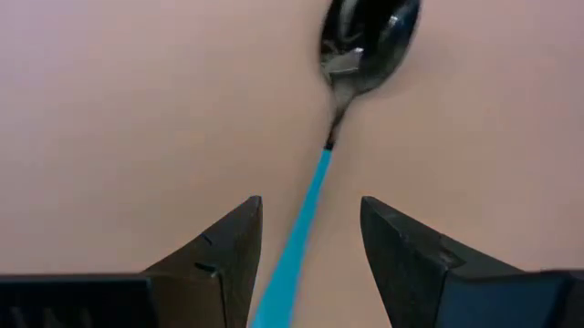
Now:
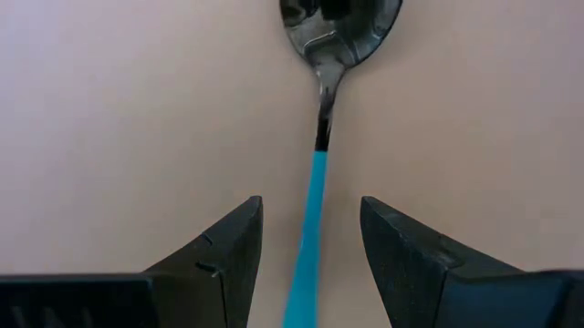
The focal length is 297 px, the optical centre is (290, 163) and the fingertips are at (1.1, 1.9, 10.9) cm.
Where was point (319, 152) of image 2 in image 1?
[325, 151]
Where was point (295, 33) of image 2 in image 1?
[325, 63]
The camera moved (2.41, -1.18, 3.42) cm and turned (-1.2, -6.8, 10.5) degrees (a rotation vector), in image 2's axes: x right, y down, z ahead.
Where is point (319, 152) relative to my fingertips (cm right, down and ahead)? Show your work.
In image 1: (325, 151)
Lens distortion: small
Corrected for the turn = (325, 151) rotated by (1.2, 6.8, -10.5) degrees = (358, 135)
Disparity in x = 358 - 319 = 39 px
Pixels from centre = 358 - 290 = 68 px
Depth = (focal length · move right - pixels from centre · move ahead) / disparity = (297 · 2.41 - 68 · 3.42) / 39 = (715.77 - 232.56) / 39 = 483.21 / 39 = 12.4 cm
Right of the camera = (x - centre x) · depth / focal length = (319 - 290) · 12.4 / 297 = 1.2 cm
Down from the camera = (y - centre y) · depth / focal length = (152 - 163) · 12.4 / 297 = -0.5 cm
Offset = (right, down, depth) - fingertips = (1.2, -0.5, 12.4) - (1.1, 1.9, 10.9) = (0.1, -2.4, 1.5) cm
Would closing now pinch that exact spot? no
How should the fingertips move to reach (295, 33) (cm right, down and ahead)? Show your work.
In image 1: (325, 63)
Lens distortion: small
Corrected for the turn = (325, 63) rotated by (1.2, 6.8, -10.5) degrees = (342, 46)
Disparity in x = 342 - 295 = 47 px
Pixels from centre = 342 - 290 = 52 px
Depth = (focal length · move right - pixels from centre · move ahead) / disparity = (297 · 2.41 - 52 · 3.42) / 47 = (715.77 - 177.84) / 47 = 537.93 / 47 = 11.4 cm
Right of the camera = (x - centre x) · depth / focal length = (295 - 290) · 11.4 / 297 = 0.2 cm
Down from the camera = (y - centre y) · depth / focal length = (33 - 163) · 11.4 / 297 = -5.0 cm
Offset = (right, down, depth) - fingertips = (0.2, -5.0, 11.4) - (1.1, 1.9, 10.9) = (-0.9, -6.9, 0.5) cm
Would closing now pinch that exact spot? no
